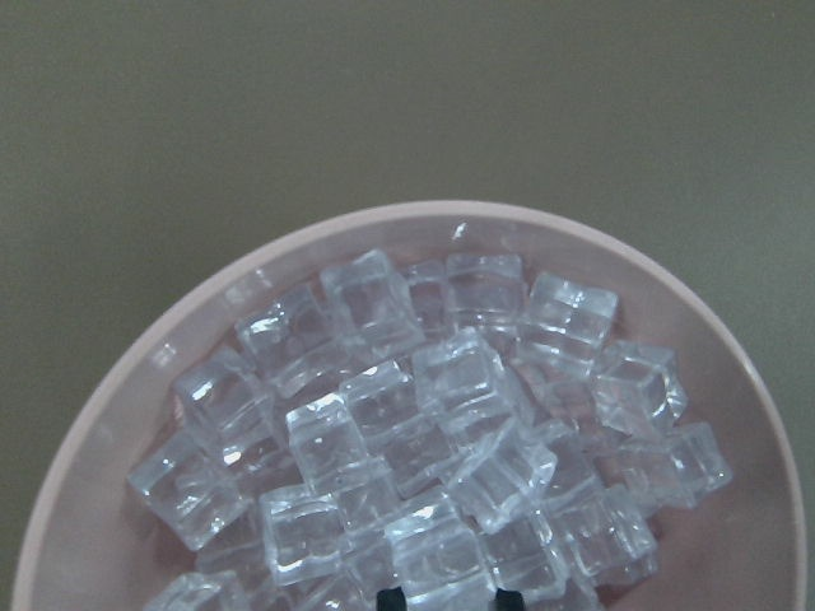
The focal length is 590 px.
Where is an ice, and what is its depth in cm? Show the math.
Pixel: (185, 486)
Edges: (156, 452), (222, 529)
Size in the image = sqrt((222 - 156)^2 + (529 - 452)^2) = 101 px
Real size ≈ 2.9 cm
Distance from the camera = focal length * real size / size in the image = 590 * 2.9 / 101 = 16.9 cm
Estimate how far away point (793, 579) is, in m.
0.162
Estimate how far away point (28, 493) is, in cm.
20.9
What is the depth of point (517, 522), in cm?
17.7
